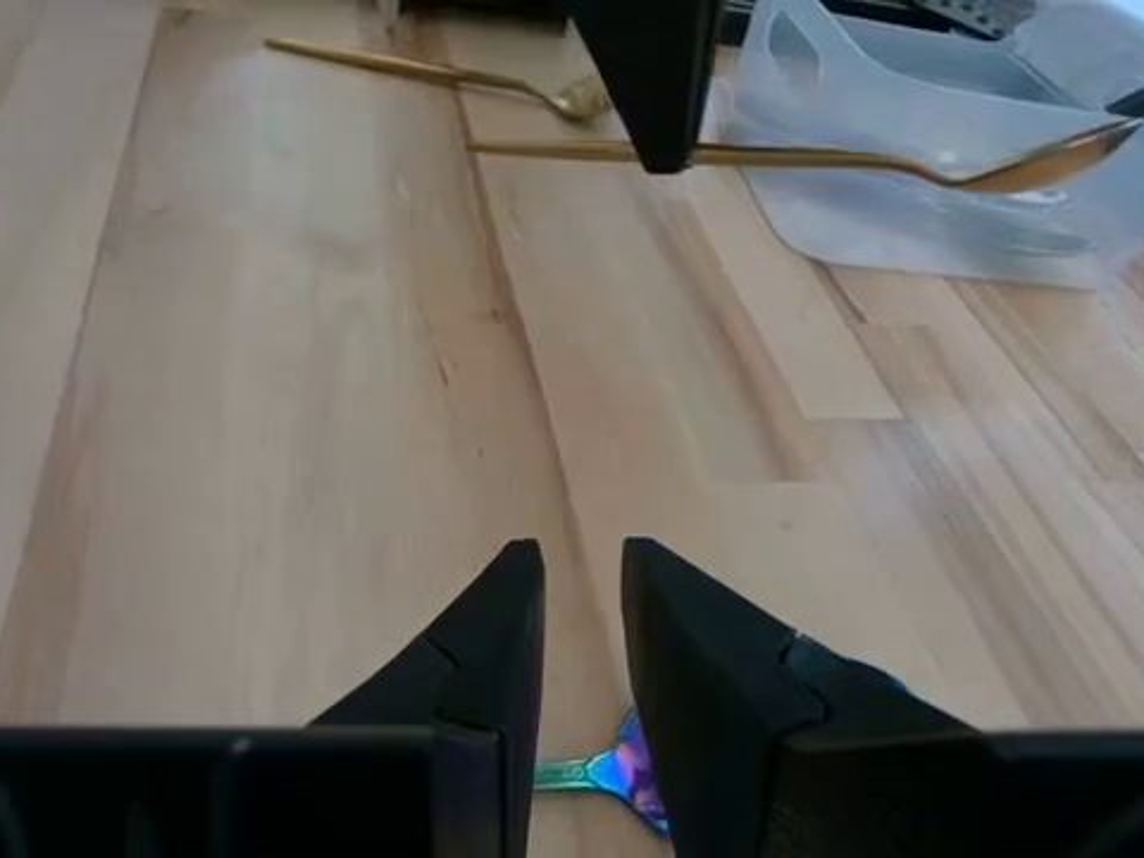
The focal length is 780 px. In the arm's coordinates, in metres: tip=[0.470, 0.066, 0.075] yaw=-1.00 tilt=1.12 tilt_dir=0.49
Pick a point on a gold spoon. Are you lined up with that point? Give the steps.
Gold spoon: pixel (837, 158)
Going straight down, the gripper lands at: (496, 775)
Offset right in the picture ≈ 0.126 m
Offset up in the picture ≈ 0.234 m
Picture right, in the arm's axes = (cos(yaw), sin(yaw)) = (cos(-1.00), sin(-1.00)) = (0.540, -0.841)
Picture up, in the arm's axes = (-sin(yaw), cos(yaw)) = (0.841, 0.540)
Move = offset right × picture right + offset up × picture up = 0.126 × (0.540, -0.841) + 0.234 × (0.841, 0.540) = (0.265, 0.020) m
Goal = tip + move = (0.470, 0.066) + (0.265, 0.020) = (0.735, 0.086) m
Length of the move = √(0.265² + 0.020²) = 0.266 m
Lined up (within 0.02 m)? 0.266 ≥ 0.02, so no
